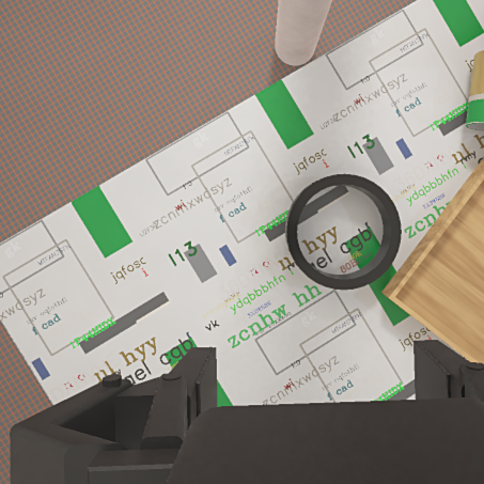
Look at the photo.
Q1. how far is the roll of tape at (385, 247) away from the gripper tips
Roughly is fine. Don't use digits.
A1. twenty-three centimetres

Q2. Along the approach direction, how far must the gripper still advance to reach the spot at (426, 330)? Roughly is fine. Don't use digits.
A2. twenty-four centimetres

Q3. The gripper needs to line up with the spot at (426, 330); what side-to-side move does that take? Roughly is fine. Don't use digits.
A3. eleven centimetres right

